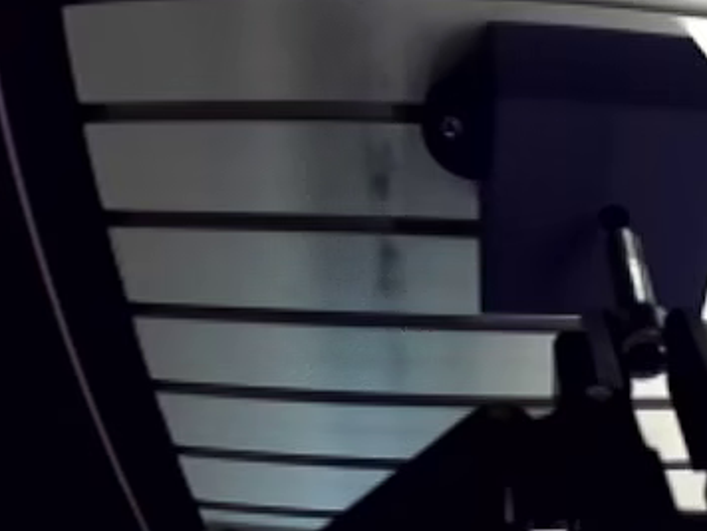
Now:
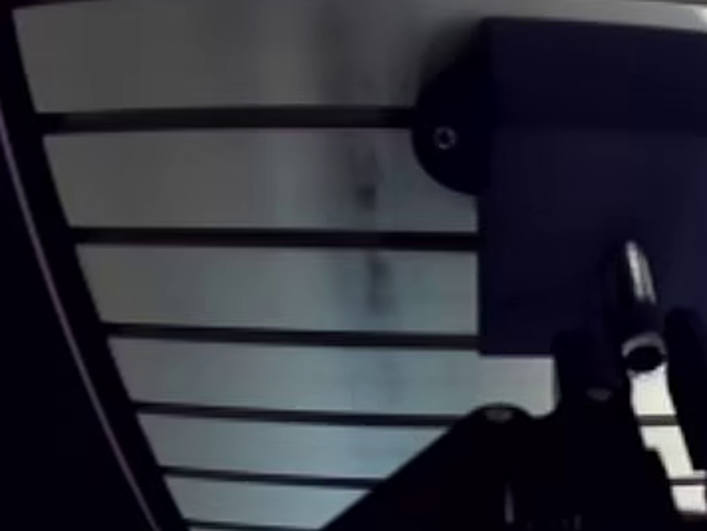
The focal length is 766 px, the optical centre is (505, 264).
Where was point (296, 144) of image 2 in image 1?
[319, 135]
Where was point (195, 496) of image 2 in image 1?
[208, 476]
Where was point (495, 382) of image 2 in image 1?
[497, 359]
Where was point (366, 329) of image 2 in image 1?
[377, 309]
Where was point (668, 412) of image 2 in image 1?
[655, 395]
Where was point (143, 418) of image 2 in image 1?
[162, 398]
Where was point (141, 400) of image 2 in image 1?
[162, 380]
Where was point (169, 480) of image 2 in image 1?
[183, 460]
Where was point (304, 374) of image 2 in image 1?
[318, 353]
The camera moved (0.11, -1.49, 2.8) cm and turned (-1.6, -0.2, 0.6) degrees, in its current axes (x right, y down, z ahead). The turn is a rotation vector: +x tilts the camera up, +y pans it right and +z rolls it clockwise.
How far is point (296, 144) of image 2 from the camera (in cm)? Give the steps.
Same point in image 1: (319, 135)
Lens distortion: too large to triangulate
Depth by eye ≈ 25.0 cm
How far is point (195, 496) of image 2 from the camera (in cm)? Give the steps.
Same point in image 1: (208, 476)
Lens distortion: too large to triangulate
Depth by eye ≈ 37.3 cm
